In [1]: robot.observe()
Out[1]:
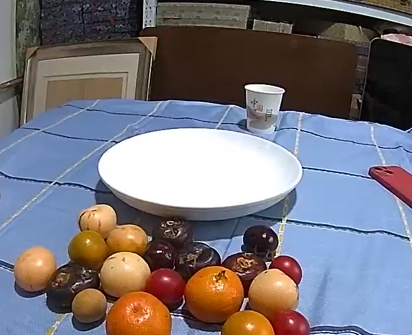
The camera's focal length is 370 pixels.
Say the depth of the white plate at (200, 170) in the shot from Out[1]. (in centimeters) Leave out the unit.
51.8
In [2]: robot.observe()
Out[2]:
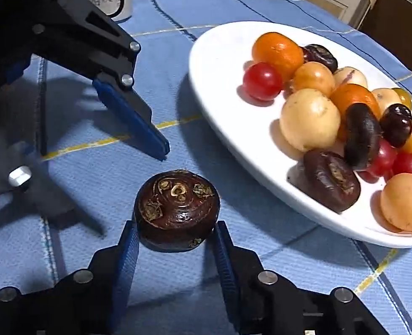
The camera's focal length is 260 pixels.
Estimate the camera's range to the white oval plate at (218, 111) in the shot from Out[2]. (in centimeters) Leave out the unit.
13.9
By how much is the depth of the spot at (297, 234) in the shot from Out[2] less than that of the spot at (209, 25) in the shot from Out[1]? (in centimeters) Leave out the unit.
133.3
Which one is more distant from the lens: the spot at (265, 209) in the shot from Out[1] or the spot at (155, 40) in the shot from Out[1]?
spot at (155, 40) in the shot from Out[1]
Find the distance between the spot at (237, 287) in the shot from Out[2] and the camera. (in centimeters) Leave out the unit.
7.9
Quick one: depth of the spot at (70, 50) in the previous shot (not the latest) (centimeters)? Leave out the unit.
157.4
